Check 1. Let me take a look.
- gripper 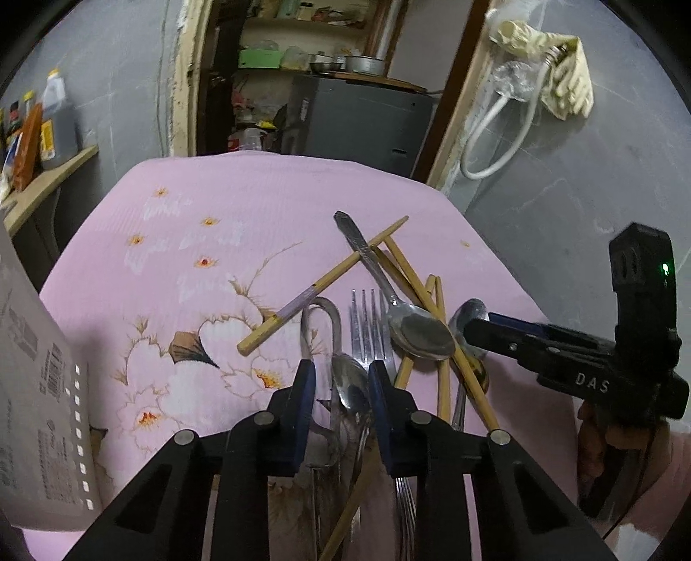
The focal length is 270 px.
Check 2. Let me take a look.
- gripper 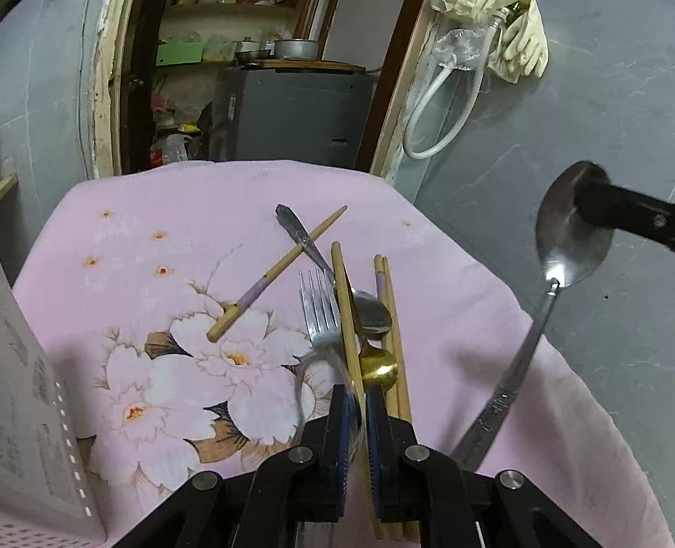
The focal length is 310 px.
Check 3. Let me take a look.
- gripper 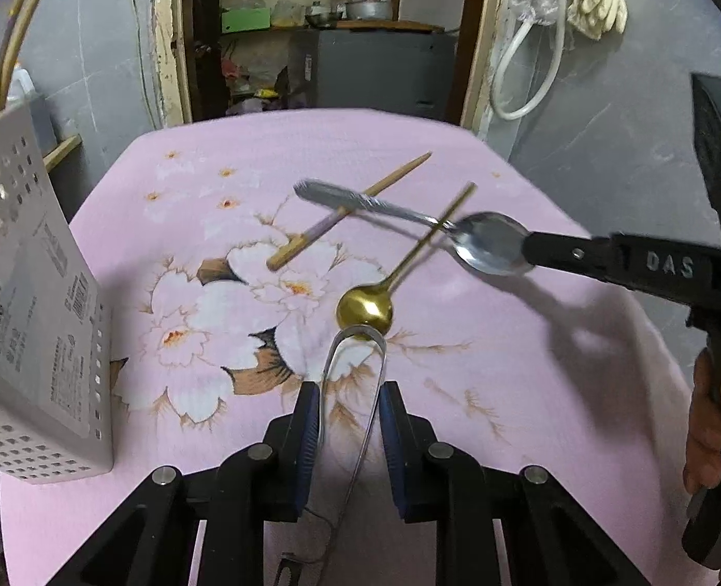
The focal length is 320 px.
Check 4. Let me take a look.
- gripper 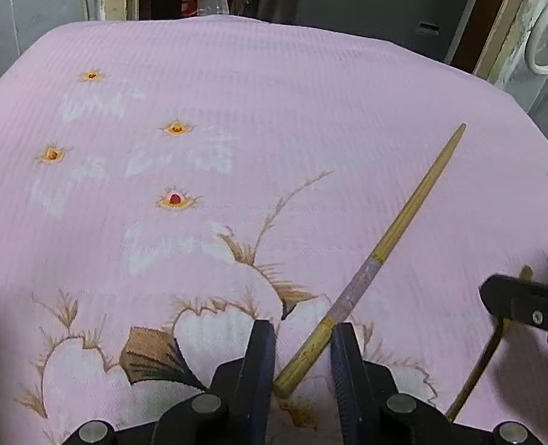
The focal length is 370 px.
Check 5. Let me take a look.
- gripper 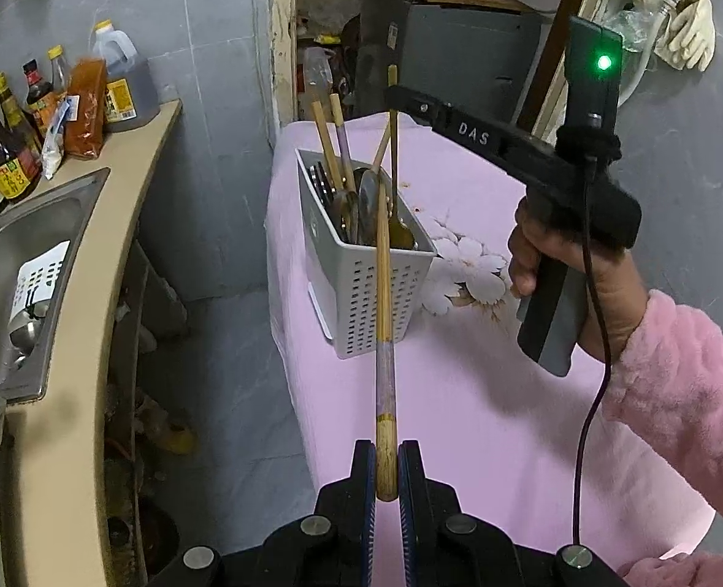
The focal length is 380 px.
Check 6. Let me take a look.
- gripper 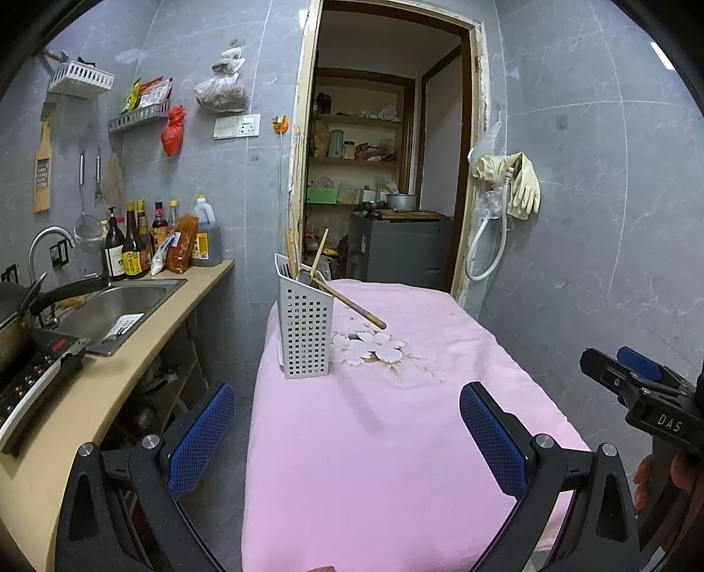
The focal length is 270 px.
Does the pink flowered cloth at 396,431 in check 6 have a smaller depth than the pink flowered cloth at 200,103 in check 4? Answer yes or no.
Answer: No
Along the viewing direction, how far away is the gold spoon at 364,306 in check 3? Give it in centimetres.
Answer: 15.6 cm
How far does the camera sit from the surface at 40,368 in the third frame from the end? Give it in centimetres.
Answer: 10.2 cm
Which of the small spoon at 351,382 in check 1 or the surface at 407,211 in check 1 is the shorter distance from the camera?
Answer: The small spoon at 351,382 in check 1
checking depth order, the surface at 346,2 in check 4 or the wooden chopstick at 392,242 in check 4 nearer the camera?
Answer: The wooden chopstick at 392,242 in check 4
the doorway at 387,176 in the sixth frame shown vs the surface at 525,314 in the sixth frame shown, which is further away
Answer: The doorway at 387,176 in the sixth frame shown
